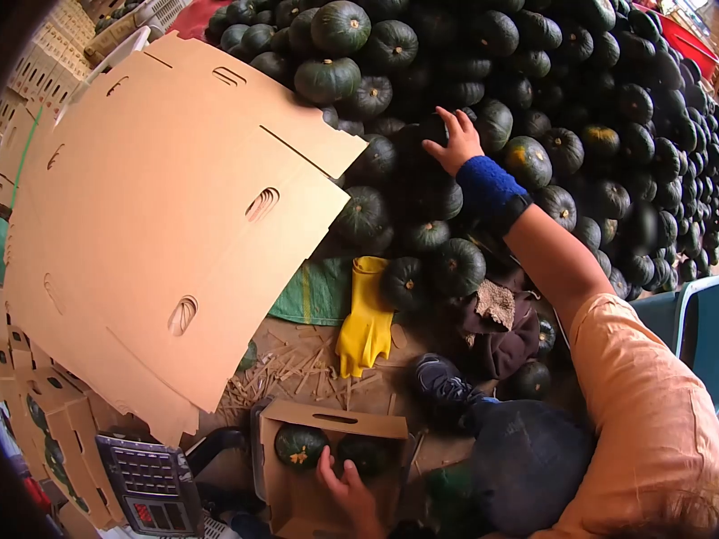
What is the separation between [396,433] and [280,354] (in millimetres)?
302

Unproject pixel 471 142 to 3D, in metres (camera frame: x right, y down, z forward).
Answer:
(0.163, -0.190, 0.355)

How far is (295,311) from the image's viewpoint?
0.573 meters

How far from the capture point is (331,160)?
36.1 centimetres

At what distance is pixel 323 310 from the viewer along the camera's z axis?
56.9cm

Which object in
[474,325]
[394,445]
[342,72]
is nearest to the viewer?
[342,72]

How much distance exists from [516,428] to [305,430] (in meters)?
0.349

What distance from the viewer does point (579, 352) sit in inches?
7.93

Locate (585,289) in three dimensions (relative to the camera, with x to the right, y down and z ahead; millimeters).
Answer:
(241, 23, 224)

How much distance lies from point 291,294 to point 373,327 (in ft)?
0.622

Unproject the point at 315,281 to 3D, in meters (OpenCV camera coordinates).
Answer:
(-0.092, 0.026, 0.578)

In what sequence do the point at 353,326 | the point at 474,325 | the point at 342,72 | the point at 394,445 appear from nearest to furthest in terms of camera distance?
the point at 342,72 → the point at 394,445 → the point at 474,325 → the point at 353,326

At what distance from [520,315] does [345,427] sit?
376mm

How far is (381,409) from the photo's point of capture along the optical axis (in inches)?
21.25

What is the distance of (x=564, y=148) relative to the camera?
37.6 centimetres

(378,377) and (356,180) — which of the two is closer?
(356,180)

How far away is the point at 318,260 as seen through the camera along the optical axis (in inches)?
22.73

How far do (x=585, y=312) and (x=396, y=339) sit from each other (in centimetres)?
39.5

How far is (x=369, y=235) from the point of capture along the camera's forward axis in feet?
1.528

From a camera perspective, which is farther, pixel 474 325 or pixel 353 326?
pixel 353 326

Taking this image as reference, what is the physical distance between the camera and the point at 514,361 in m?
0.460

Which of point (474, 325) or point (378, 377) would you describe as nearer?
point (474, 325)

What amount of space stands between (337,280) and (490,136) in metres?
0.408
